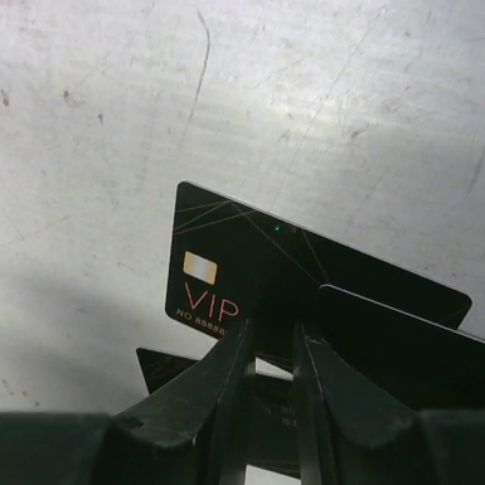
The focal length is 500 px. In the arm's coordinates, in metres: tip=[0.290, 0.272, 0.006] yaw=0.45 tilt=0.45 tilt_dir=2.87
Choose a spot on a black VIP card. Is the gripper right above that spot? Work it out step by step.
Black VIP card: pixel (242, 262)
Going straight down, the gripper lands at: (278, 321)
Offset right in the picture ≈ -0.011 m
Offset up in the picture ≈ 0.019 m
Picture right, in the arm's axes = (cos(yaw), sin(yaw)) = (cos(0.45), sin(0.45)) = (0.900, 0.435)
Picture up, in the arm's axes = (-sin(yaw), cos(yaw)) = (-0.435, 0.900)
Move = offset right · picture right + offset up · picture up = -0.011 · (0.900, 0.435) + 0.019 · (-0.435, 0.900) = (-0.018, 0.012) m
Target = tip + move = (0.290, 0.272) + (-0.018, 0.012) = (0.272, 0.284) m
Distance to move = √((-0.018)² + 0.012²) = 0.022 m
Lined up (within 0.02 m)? 0.022 ≥ 0.02, so no
